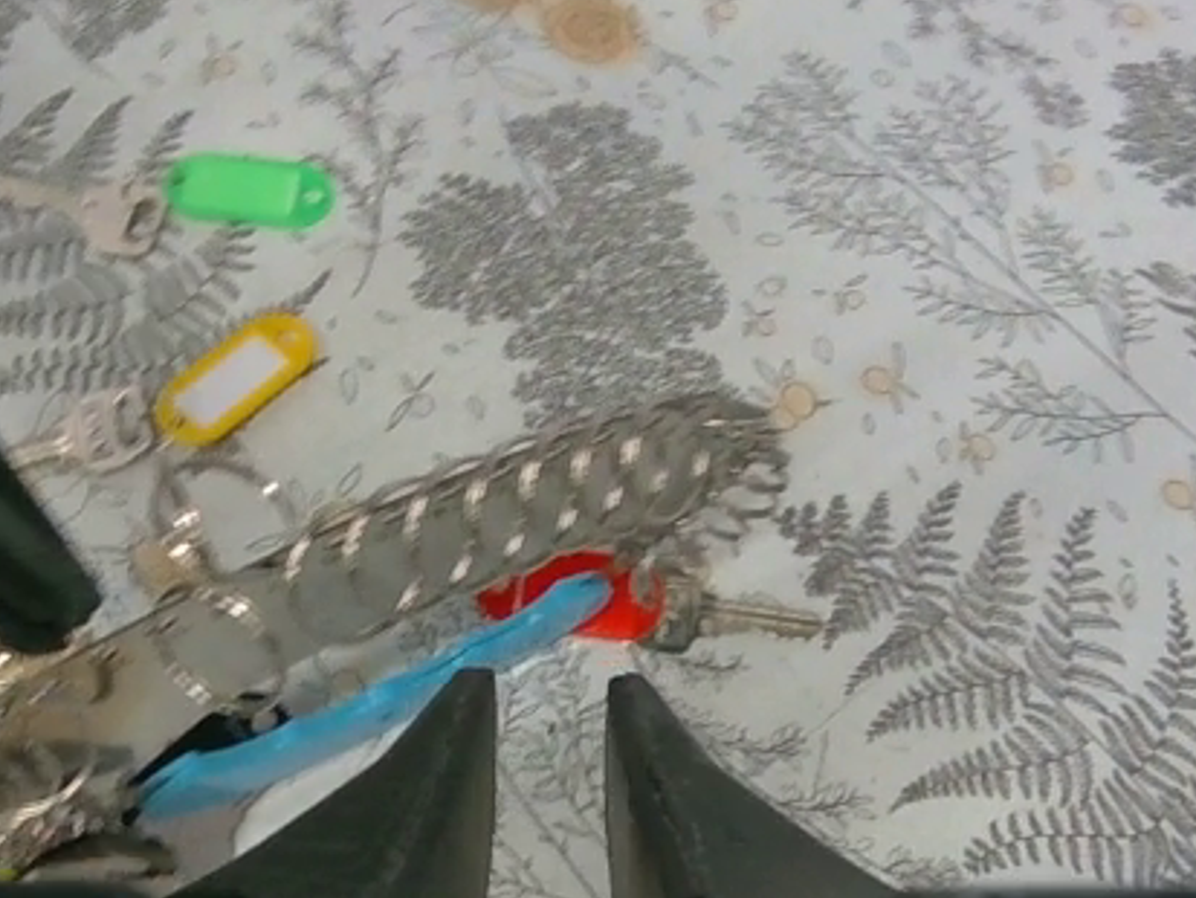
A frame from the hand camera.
Would a 0.01 meters slot accommodate the yellow key at (233, 386) widthwise? Write 1 for yes and 0 for no. -> 0
how long is the yellow key at (233, 386) actually, not in the image -> Estimated 0.049 meters.
Measure how far the yellow key at (233, 386) and the green key at (256, 192) are from each other. -> 0.064 meters
What would the green key at (256, 192) measure tip to tip? -> Around 0.049 meters, longest side.
Please tell me the depth of the yellow key at (233, 386) as seen from the camera. -> It's 0.304 meters away.
Of the red tag at (632, 618) and the green key at (256, 192), which sits deeper in the scene? -> Probably the green key.
